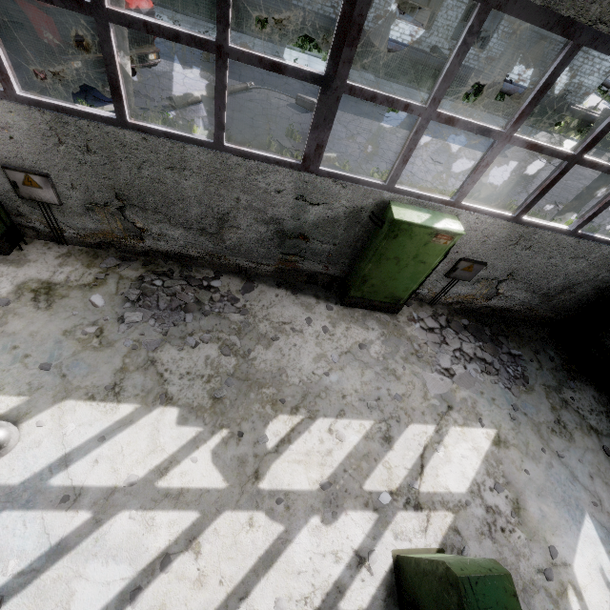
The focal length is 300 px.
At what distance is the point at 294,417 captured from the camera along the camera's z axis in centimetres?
517

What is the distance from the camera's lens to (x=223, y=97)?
402 centimetres

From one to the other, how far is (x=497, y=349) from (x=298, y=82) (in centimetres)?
1445

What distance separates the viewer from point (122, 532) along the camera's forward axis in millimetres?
3809

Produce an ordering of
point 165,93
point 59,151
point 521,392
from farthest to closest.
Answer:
point 165,93, point 521,392, point 59,151

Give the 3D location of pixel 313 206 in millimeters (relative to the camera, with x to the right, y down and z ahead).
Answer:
(142, -1728, 5344)

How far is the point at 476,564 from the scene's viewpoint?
3.53 metres

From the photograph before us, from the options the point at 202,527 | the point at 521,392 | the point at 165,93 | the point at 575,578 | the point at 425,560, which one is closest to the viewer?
the point at 425,560

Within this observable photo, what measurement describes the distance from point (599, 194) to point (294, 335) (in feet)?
64.5

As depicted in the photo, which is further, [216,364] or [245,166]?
[216,364]

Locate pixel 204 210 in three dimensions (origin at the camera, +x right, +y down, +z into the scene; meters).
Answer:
(-1.78, -1.67, 5.39)

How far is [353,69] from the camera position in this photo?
17.8 metres

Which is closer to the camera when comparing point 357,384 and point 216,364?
point 216,364

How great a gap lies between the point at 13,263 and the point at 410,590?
8129 mm

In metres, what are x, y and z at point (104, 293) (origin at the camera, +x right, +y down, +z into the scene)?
(-3.69, -0.22, 5.61)

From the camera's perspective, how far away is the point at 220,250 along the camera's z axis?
20.2ft

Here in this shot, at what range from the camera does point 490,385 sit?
6.65 metres

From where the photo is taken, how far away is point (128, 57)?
8.14 m

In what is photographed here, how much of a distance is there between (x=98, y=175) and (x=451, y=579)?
23.6ft

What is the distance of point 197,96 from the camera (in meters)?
10.5

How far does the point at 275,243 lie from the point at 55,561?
17.7 ft

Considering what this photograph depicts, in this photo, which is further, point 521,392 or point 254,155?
point 521,392

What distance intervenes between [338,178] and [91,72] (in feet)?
27.6
